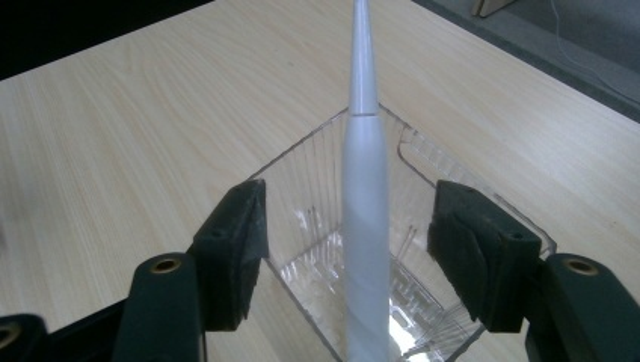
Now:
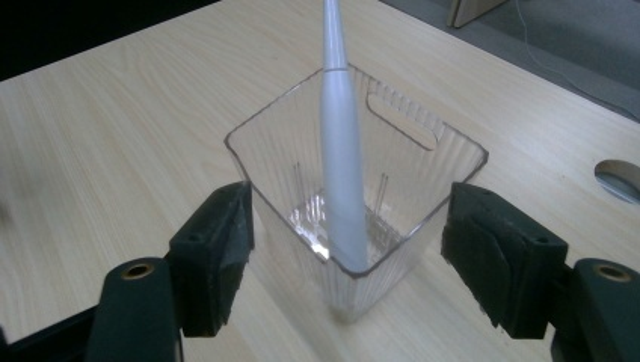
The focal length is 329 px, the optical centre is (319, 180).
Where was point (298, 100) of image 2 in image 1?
[316, 145]
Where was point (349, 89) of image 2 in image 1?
[379, 139]
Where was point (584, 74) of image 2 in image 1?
[619, 72]
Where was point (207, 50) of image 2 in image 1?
[217, 52]
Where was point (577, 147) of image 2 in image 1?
[632, 185]
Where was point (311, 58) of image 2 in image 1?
[330, 64]
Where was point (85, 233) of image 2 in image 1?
[78, 264]
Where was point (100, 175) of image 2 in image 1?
[97, 196]
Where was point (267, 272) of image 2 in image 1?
[274, 323]
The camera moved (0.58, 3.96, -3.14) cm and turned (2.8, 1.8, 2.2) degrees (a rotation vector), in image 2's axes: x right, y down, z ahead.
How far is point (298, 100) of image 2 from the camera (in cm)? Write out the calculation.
Same point in image 1: (316, 145)
Lens distortion: small
Corrected for the turn = (316, 145) rotated by (-2.8, -1.8, -2.2) degrees = (305, 162)
Parallax in y = 162 − 100 = 62 px
Pixels from centre = 162 − 180 = -18 px
Depth = (focal length × move down − pixels from centre × move ahead) ÷ parallax = (329 × 3.96 − (-18) × (-3.14)) ÷ 62 = (1302.84 − 56.52) ÷ 62 = 1246.32 ÷ 62 = 20.1 cm
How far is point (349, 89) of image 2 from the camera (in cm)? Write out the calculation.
Same point in image 1: (379, 139)
Lens distortion: small
Corrected for the turn = (379, 139) rotated by (-2.8, -1.8, -2.2) degrees = (367, 153)
Parallax in y = 153 − 89 = 64 px
Pixels from centre = 153 − 180 = -27 px
Depth = (focal length × move down − pixels from centre × move ahead) ÷ parallax = (329 × 3.96 − (-27) × (-3.14)) ÷ 64 = (1302.84 − 84.78) ÷ 64 = 1218.06 ÷ 64 = 19.0 cm
